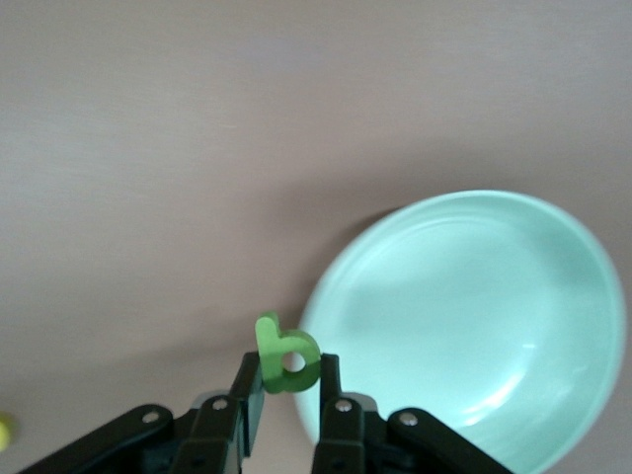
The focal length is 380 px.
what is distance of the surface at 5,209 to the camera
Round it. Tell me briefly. Maybe 21 centimeters.
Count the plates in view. One plate
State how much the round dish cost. Can't tell from the photo
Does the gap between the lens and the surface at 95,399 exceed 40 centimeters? no
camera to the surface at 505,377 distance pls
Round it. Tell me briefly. 25 centimeters, roughly.
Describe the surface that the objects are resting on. They are on a plain, smooth, greyish-beige surface.
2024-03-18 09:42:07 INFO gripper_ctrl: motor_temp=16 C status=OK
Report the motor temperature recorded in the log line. 16 C
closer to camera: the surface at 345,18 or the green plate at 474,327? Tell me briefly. Should be the surface at 345,18.
